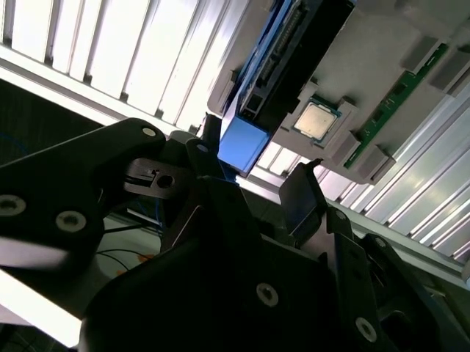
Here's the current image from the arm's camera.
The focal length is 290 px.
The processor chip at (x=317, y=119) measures 3 centimeters across.
